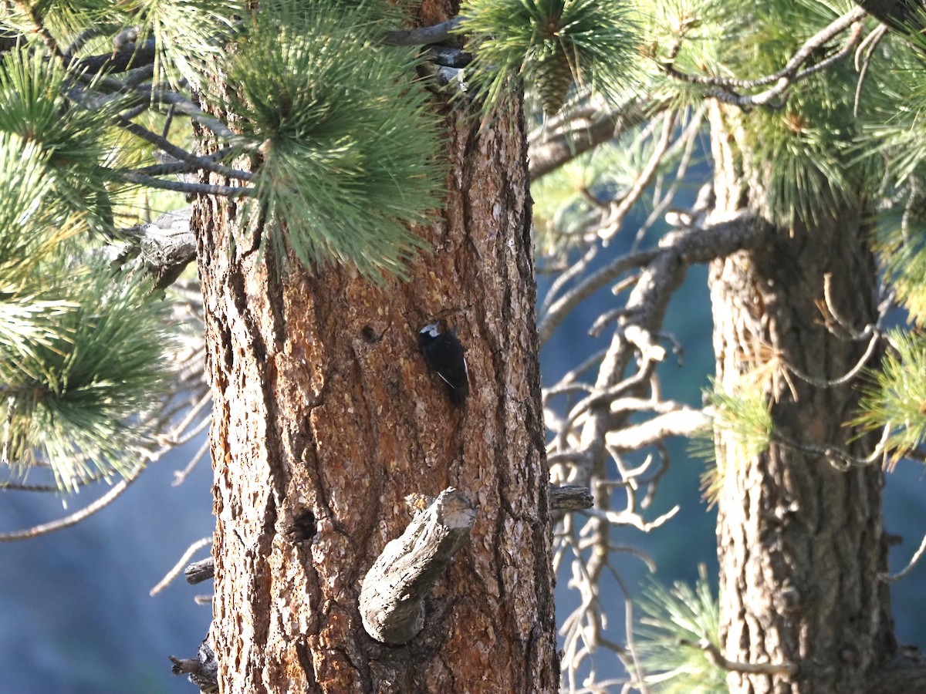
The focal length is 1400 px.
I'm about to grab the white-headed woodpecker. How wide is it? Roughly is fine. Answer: Maybe 0.1m.
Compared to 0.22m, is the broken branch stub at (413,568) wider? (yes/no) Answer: No.
